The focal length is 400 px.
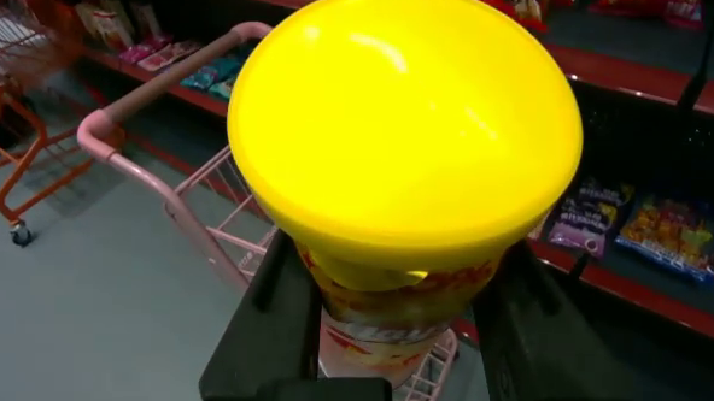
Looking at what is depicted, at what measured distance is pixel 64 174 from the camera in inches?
74.66

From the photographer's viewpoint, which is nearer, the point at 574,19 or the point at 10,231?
the point at 574,19

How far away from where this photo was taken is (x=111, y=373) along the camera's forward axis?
1261mm

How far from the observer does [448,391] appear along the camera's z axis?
1115 millimetres

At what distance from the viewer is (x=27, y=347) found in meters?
1.35

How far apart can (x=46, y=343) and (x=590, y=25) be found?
1.81 meters

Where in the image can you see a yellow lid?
(402,119)

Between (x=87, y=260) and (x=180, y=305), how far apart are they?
506 mm

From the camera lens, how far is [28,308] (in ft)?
4.79

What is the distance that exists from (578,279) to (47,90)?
9.510ft

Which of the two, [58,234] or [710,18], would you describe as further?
[58,234]

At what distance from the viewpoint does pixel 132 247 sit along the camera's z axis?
158.5 cm

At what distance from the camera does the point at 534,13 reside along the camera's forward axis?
1.998 ft

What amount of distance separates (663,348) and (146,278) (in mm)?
1708

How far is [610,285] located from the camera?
77.8 centimetres

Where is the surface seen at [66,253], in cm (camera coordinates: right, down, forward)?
(-119.4, 21.9, 161.2)

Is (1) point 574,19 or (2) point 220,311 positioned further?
(2) point 220,311

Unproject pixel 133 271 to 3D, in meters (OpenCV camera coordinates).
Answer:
(-0.864, 0.275, 1.512)
